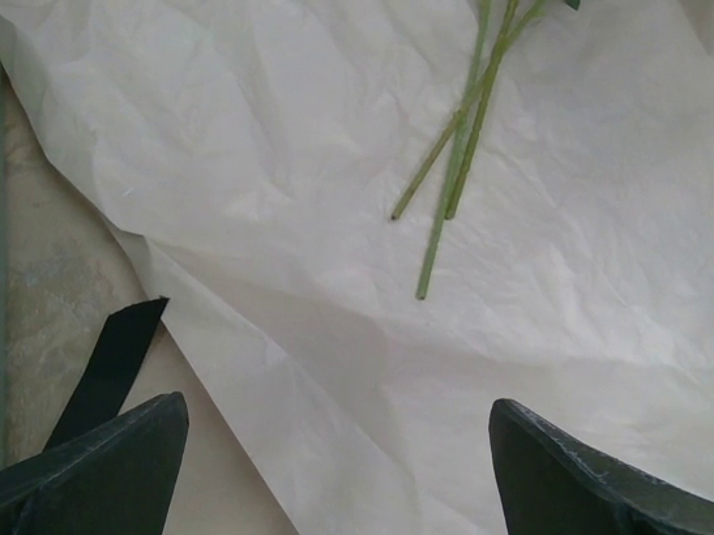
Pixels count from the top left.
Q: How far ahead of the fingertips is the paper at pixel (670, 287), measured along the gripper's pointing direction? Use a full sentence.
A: Counting only the direction the gripper points, the paper is ahead of the jaw tips by 19.6 cm.
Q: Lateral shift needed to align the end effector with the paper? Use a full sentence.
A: The side offset from the fingertips to the paper works out to 22.1 cm to the right.
